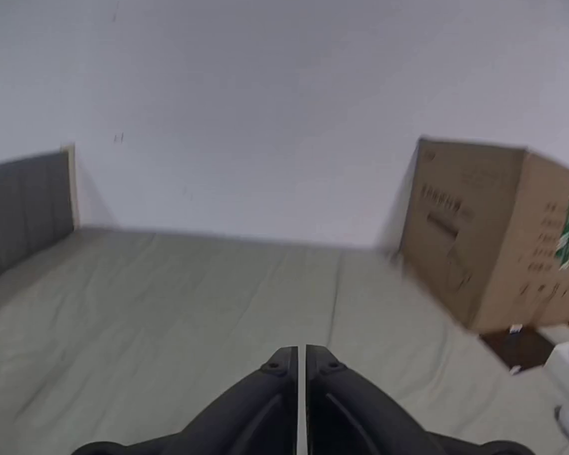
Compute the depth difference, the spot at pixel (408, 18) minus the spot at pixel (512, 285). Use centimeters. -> Around 30cm.
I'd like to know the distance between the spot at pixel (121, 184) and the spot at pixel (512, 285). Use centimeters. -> Around 145cm.
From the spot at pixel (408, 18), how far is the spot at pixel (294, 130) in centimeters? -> Around 68cm.
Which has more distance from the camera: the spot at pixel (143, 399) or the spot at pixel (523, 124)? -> The spot at pixel (523, 124).
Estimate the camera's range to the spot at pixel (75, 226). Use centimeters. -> Around 111cm.
